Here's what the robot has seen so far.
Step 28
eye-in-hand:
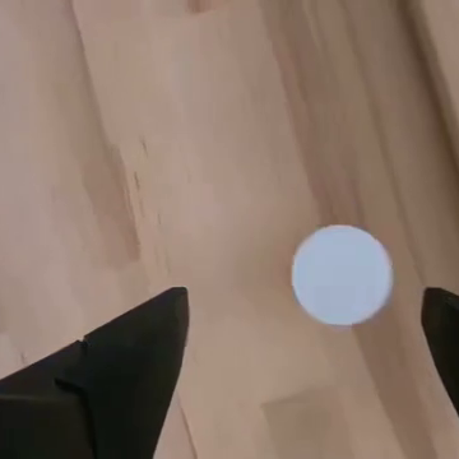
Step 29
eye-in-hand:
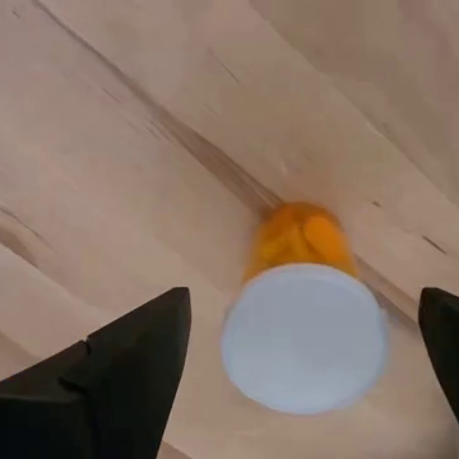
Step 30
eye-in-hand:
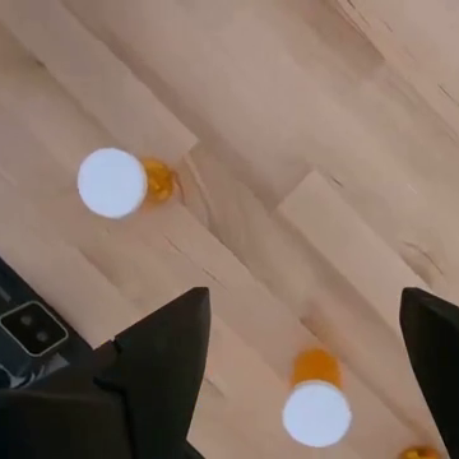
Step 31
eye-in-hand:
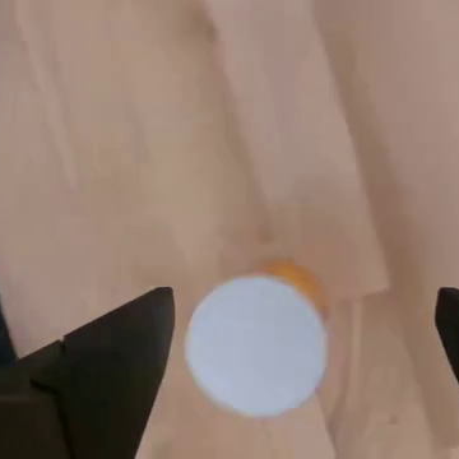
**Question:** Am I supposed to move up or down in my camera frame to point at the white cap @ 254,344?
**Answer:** down

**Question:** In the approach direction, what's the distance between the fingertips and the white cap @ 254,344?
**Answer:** approx. 0.4 in

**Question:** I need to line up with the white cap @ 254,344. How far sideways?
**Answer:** left 0.6 in

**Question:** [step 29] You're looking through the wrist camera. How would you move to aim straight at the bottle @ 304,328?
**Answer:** left 0.1 in, down 0.3 in

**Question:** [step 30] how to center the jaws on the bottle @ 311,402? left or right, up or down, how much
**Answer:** right 0.6 in, down 5.7 in

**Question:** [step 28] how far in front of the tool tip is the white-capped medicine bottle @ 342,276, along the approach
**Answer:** approx. 2.7 in

